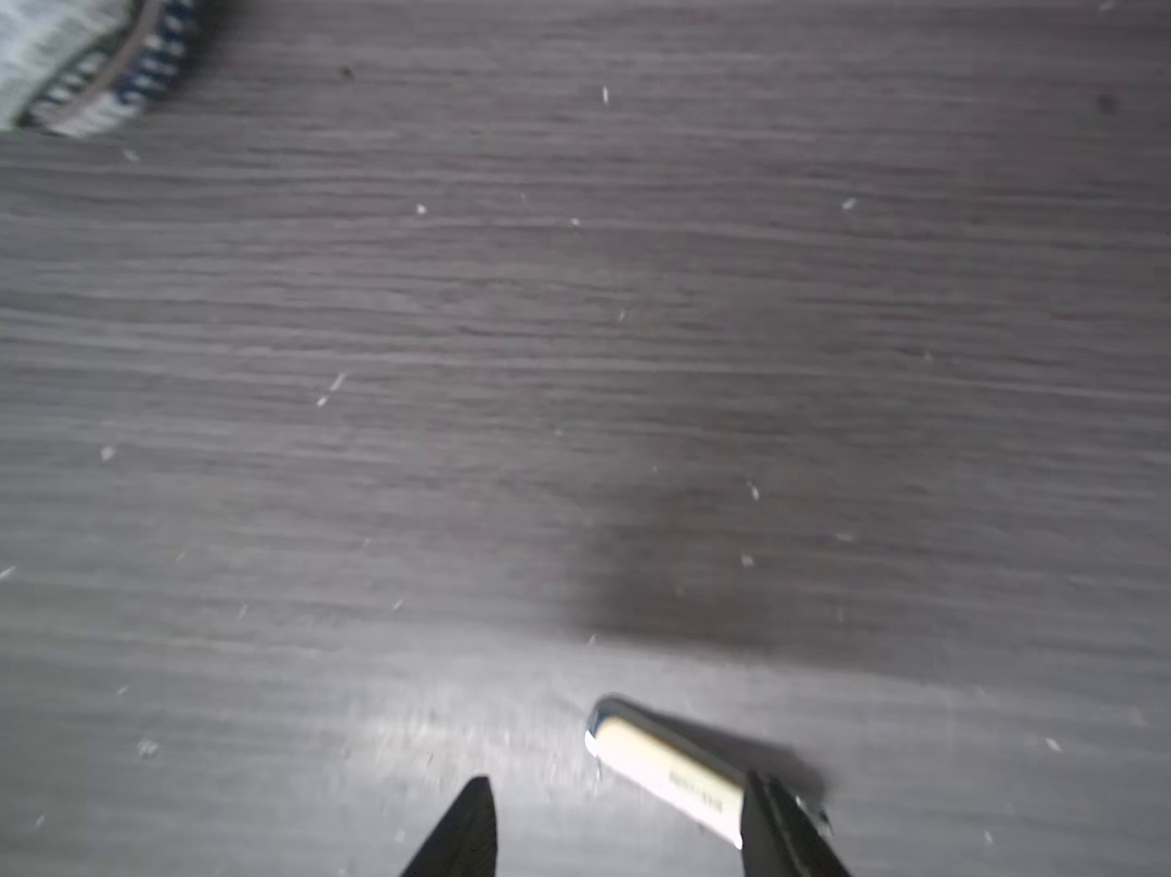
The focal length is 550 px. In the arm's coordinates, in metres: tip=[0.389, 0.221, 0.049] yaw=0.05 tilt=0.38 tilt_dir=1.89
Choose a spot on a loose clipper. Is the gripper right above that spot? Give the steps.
Loose clipper: pixel (664, 778)
Spot straight below the gripper: (660, 703)
Error right in the image ≈ 0.001 m
Error up in the image ≈ -0.015 m
Image right, in the arm's axes = (cos(yaw), sin(yaw)) = (cos(0.05), sin(0.05)) = (0.999, 0.050)
Image up, in the arm's axes = (-sin(yaw), cos(yaw)) = (-0.050, 0.999)
Move = error right · image right + error up · image up = 0.001 · (0.999, 0.050) + (-0.015) · (-0.050, 0.999) = (0.002, -0.015) m
Goal = tip + move = (0.389, 0.221) + (0.002, -0.015) = (0.391, 0.206) m
Length of the move = √(0.002² + (-0.015)²) = 0.015 m
Lined up (within 0.02 m)? 0.015 < 0.02, so yes
